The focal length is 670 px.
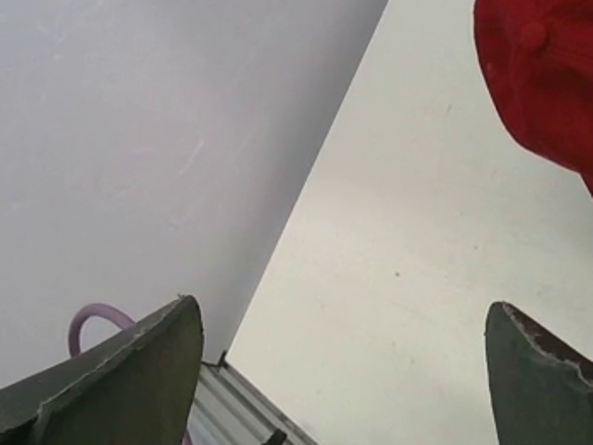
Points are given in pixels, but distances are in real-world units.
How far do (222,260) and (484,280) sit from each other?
442 mm

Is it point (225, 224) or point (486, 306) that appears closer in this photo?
point (486, 306)

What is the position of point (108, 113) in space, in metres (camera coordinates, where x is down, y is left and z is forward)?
(-0.133, 0.228, 0.848)

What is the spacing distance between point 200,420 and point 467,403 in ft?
1.52

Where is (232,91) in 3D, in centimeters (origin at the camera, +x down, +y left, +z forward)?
(-17.6, 8.4, 92.0)

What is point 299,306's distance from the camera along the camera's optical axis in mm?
860

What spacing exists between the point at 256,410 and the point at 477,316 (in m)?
0.35

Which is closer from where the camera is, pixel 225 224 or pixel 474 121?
pixel 474 121

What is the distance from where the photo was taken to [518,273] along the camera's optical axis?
60.6 cm

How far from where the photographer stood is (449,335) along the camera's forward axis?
647mm

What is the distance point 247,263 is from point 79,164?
275 millimetres

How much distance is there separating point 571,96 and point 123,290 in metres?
0.70

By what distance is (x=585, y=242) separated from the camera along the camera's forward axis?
0.56m

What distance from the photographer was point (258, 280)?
3.306ft

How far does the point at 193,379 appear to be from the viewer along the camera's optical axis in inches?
5.85

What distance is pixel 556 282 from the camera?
57.1 cm

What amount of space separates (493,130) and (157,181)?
44.0 centimetres

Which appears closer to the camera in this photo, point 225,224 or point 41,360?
point 41,360

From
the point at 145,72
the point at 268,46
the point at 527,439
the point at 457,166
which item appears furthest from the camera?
the point at 268,46

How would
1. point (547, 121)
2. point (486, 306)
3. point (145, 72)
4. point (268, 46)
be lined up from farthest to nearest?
point (268, 46) → point (145, 72) → point (486, 306) → point (547, 121)

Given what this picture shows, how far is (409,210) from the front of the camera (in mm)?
759

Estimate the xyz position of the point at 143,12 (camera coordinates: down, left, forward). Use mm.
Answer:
(-254, 183, 841)

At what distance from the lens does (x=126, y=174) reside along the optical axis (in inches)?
34.54
